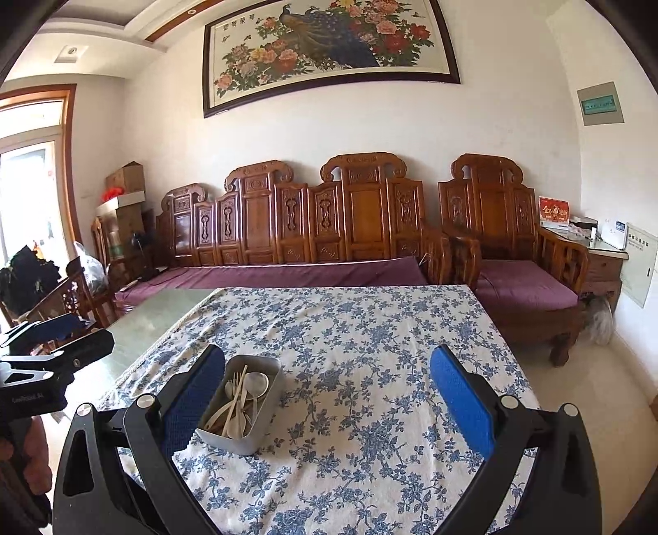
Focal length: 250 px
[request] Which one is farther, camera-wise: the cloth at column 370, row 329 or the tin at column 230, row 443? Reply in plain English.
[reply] Depth comparison of the cloth at column 370, row 329 and the tin at column 230, row 443: the farther is the cloth.
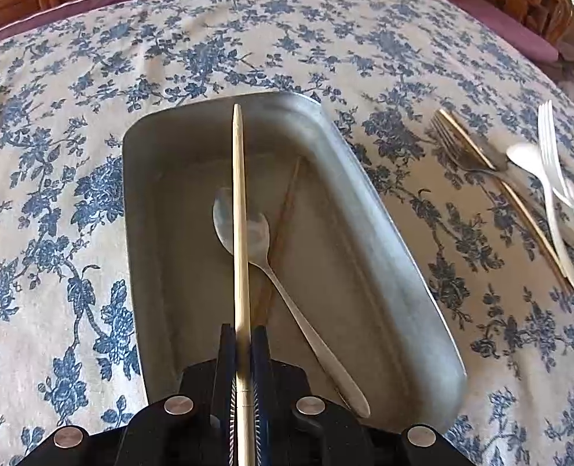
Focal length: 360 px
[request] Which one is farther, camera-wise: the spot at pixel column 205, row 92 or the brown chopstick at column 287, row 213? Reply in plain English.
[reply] Depth comparison of the spot at pixel column 205, row 92 and the brown chopstick at column 287, row 213: the farther is the spot at pixel column 205, row 92.
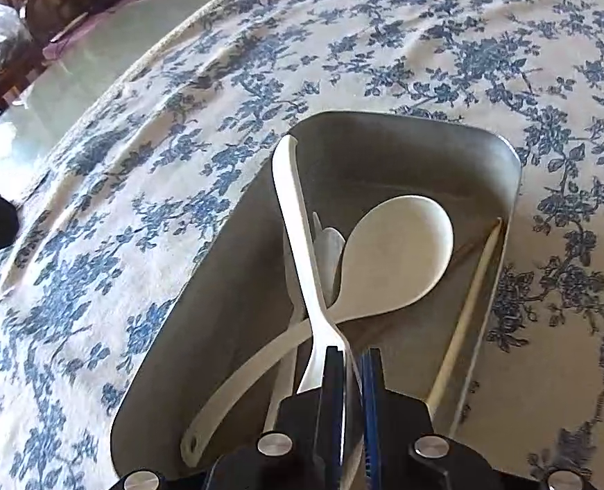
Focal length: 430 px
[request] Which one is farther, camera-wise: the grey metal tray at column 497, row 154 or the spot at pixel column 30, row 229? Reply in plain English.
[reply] Depth comparison of the grey metal tray at column 497, row 154 and the spot at pixel column 30, row 229: the farther is the spot at pixel column 30, row 229.
